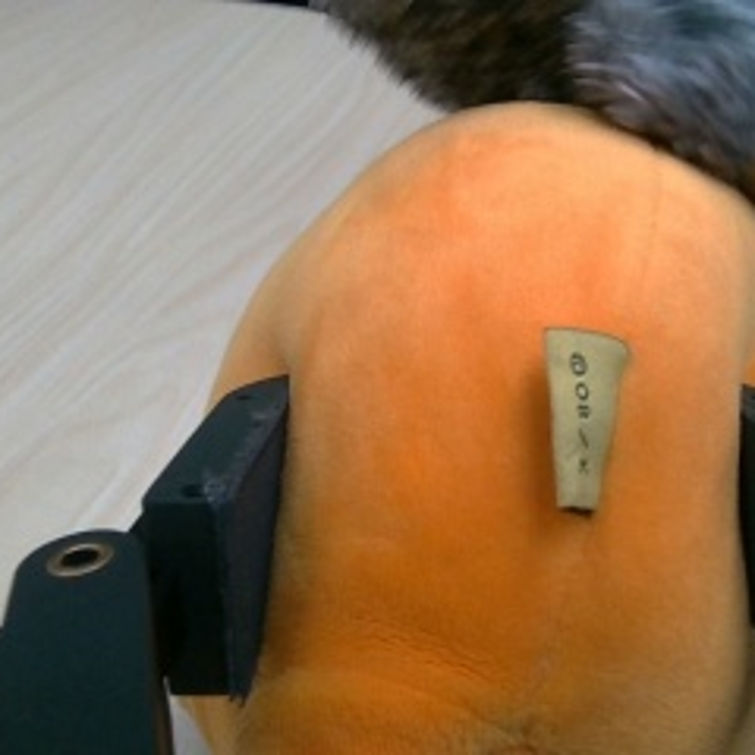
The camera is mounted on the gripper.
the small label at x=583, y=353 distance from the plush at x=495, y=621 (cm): 3
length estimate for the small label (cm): 2
